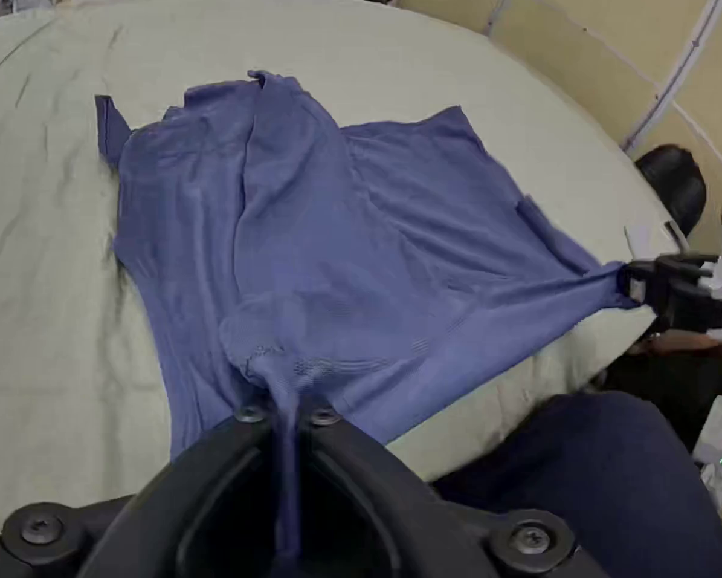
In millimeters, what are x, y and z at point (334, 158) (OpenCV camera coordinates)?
(-26, -139, 348)

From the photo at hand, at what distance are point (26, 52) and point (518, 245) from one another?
34.16 inches

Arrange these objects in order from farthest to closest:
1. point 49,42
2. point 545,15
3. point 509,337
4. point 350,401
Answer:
point 545,15, point 49,42, point 509,337, point 350,401

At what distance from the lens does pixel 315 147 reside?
345 millimetres

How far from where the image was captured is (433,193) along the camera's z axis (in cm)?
37.0

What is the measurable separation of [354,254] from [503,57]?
1.143 meters

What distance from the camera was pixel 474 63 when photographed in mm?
780

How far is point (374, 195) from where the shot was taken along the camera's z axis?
339mm

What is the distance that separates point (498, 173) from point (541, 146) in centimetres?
27.3

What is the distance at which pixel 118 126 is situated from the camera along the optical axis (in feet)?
0.844

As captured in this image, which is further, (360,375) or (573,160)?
(573,160)

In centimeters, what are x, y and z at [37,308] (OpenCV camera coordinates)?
(-25.3, 2.6, 19.0)

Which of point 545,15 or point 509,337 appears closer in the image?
point 509,337

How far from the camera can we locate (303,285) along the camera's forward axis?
245 mm

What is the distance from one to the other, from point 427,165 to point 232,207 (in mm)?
250

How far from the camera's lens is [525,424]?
0.957 ft

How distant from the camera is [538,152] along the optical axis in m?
0.584

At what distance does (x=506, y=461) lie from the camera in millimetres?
253

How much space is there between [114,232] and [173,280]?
0.085 m

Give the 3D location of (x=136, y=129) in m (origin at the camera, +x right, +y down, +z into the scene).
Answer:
(-0.255, -0.182, 0.306)

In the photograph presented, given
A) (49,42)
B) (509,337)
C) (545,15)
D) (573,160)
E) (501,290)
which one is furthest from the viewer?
(545,15)

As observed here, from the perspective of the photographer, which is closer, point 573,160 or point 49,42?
point 49,42

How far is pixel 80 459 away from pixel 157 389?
0.258 feet
